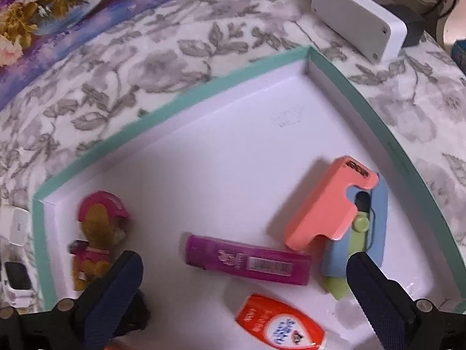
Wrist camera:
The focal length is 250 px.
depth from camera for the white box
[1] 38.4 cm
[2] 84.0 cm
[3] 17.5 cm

3

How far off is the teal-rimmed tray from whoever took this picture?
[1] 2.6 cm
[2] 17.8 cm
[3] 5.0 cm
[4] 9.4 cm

2

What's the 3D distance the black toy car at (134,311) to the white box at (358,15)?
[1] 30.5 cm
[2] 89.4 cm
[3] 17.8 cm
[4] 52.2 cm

1

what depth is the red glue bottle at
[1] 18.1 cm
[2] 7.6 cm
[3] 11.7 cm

3

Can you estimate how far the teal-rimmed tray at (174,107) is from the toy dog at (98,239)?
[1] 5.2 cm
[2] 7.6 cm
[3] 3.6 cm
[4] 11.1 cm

4

